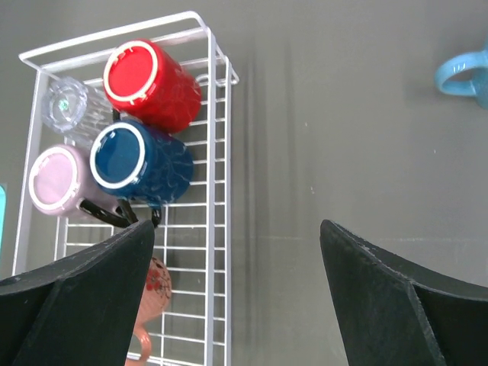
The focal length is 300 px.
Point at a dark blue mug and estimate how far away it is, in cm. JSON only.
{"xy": [138, 163], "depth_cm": 29.9}
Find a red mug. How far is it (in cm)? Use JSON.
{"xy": [146, 85], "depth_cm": 31.3}
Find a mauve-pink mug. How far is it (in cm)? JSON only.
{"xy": [63, 188], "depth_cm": 32.9}
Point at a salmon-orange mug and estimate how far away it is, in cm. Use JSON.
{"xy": [156, 293], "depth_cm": 30.9}
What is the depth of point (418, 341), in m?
0.068
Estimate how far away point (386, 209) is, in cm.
33.9
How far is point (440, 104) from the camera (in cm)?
33.9
